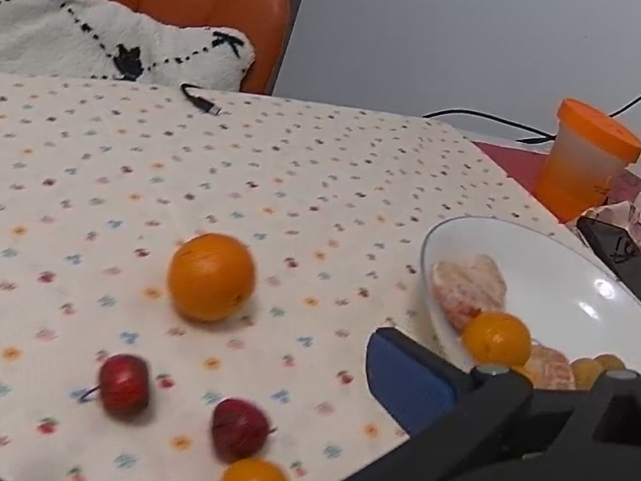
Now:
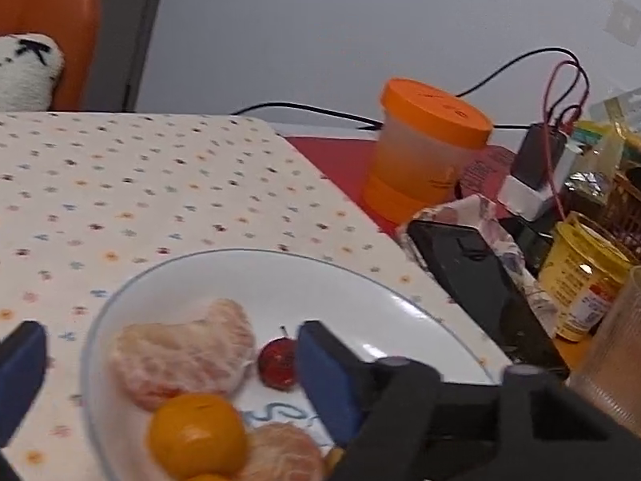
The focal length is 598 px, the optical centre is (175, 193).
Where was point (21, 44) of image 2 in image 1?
[215, 36]
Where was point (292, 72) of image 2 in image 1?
[431, 86]
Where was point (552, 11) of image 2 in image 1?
out of view
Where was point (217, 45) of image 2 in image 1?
[357, 55]
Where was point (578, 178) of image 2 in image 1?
out of view
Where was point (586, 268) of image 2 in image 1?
out of view
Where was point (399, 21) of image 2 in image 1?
[537, 47]
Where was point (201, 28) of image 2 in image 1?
[342, 37]
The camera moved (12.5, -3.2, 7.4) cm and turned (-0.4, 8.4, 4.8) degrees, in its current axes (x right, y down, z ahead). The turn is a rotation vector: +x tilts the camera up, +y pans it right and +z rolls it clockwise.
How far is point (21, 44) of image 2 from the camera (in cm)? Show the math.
Match in image 1: (215, 36)
Lens distortion: too large to triangulate
Depth ≈ 78.2 cm
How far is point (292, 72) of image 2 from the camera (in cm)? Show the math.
Match in image 1: (431, 86)
Lens distortion: too large to triangulate
Depth ≈ 130.7 cm
